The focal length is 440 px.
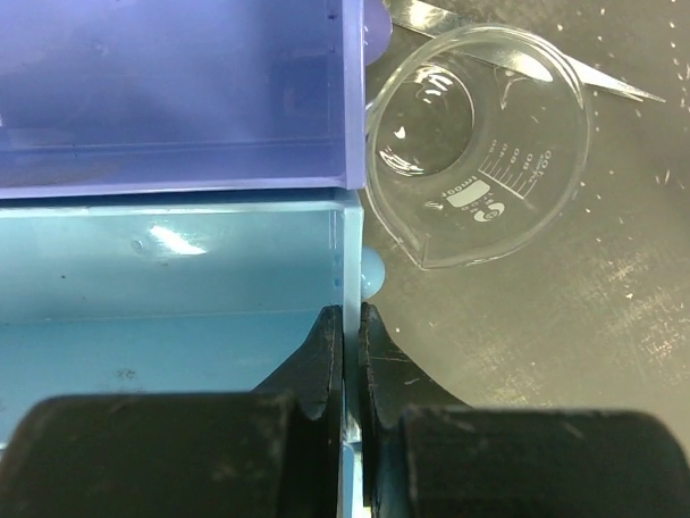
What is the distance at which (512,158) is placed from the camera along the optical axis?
179 millimetres

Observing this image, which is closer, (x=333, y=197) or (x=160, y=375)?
(x=333, y=197)

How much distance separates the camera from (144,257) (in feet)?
0.568

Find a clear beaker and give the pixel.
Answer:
(482, 157)

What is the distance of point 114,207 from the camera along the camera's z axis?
4.40 inches

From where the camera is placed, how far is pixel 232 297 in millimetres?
179

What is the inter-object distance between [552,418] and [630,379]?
24.2 cm

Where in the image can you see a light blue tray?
(152, 316)

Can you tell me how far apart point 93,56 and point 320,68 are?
78 mm

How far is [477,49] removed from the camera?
0.532 ft

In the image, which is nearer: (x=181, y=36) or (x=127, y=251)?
(x=181, y=36)

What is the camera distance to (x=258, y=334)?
0.170m

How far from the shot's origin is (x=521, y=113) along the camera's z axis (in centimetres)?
17.2

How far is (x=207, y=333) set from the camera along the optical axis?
6.76 inches

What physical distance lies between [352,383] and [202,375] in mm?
68

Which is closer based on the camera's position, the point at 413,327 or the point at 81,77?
the point at 81,77

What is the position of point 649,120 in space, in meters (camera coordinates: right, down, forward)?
(0.123, -0.056, 0.176)

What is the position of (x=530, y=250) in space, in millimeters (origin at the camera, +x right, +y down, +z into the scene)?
(82, -4, 195)

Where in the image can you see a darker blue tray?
(163, 88)

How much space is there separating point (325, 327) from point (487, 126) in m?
0.107
